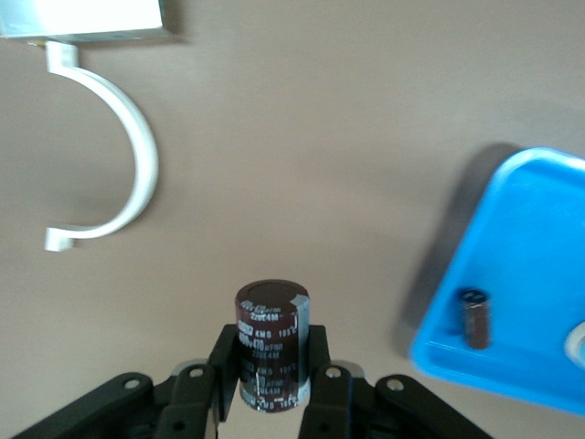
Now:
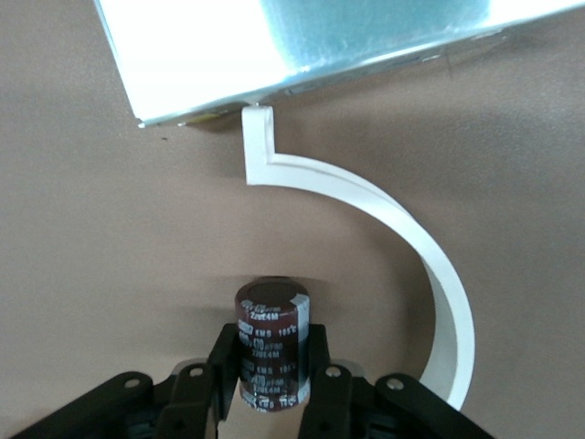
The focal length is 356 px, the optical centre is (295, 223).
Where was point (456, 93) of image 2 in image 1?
[150, 55]
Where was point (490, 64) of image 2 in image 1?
[163, 45]
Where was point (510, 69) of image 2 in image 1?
[172, 49]
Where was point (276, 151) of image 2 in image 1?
[74, 65]
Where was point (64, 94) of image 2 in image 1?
out of view
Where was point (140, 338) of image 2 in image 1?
[4, 147]
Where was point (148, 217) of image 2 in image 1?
[13, 84]
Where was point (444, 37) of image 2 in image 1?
[109, 27]
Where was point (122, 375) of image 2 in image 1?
on the gripper
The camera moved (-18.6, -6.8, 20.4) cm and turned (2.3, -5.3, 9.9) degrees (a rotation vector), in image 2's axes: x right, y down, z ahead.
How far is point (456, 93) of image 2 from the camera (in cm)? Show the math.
Same point in image 1: (150, 55)
Lens distortion: small
Corrected for the turn = (150, 55) rotated by (-2.3, 5.3, -9.9) degrees = (165, 101)
Parallax in x = 165 - 456 = -291 px
Pixels from centre = 165 - 295 = -130 px
Depth = (focal length * move right - pixels from centre * move ahead) / parallax = (356 * (-18.6) - (-130) * 20.4) / (-291) = (-6621.6 - (-2652)) / (-291) = -3969.6 / (-291) = 13.6 cm
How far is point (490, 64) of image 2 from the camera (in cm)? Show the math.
Same point in image 1: (163, 45)
Lens distortion: small
Corrected for the turn = (163, 45) rotated by (-2.3, 5.3, -9.9) degrees = (175, 89)
Parallax in x = 175 - 490 = -315 px
Pixels from centre = 175 - 295 = -120 px
Depth = (focal length * move right - pixels from centre * move ahead) / parallax = (356 * (-18.6) - (-120) * 20.4) / (-315) = (-6621.6 - (-2448)) / (-315) = -4173.6 / (-315) = 13.2 cm
